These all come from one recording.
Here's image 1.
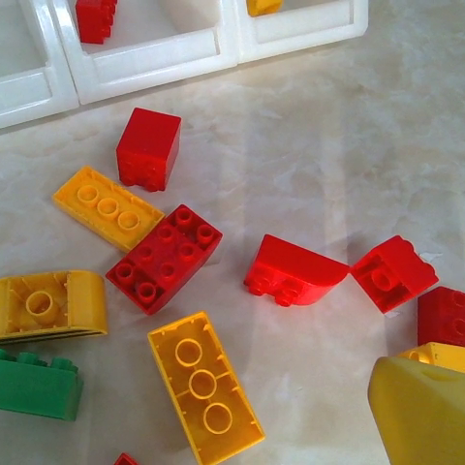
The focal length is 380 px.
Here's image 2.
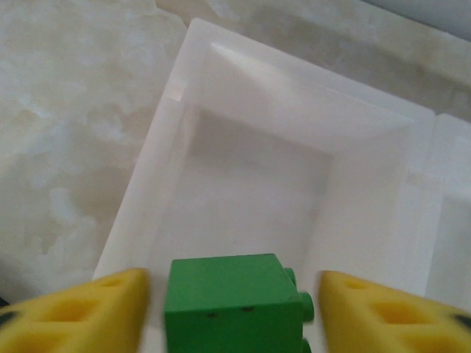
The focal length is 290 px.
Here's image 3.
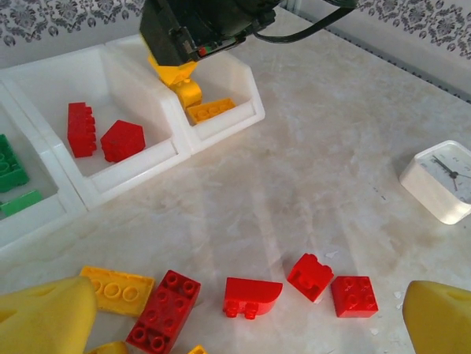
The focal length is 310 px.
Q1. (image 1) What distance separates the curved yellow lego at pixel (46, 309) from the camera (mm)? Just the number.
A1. 202

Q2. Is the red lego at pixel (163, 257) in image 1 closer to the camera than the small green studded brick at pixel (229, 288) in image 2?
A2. No.

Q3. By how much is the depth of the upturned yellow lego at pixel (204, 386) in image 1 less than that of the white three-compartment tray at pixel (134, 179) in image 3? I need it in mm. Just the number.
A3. 132

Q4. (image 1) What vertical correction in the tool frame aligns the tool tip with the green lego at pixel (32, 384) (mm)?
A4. down: 59

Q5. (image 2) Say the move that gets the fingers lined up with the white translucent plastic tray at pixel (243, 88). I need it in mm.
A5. right: 5 / up: 48

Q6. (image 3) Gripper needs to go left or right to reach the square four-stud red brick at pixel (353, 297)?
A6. right

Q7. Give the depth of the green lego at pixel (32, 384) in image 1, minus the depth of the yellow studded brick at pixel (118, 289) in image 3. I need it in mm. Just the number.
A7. -98

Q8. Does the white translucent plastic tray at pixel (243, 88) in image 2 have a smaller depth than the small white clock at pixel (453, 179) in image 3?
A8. Yes.

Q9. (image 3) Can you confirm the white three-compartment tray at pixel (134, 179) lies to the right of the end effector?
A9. No.

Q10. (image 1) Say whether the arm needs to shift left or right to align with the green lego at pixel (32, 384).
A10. left

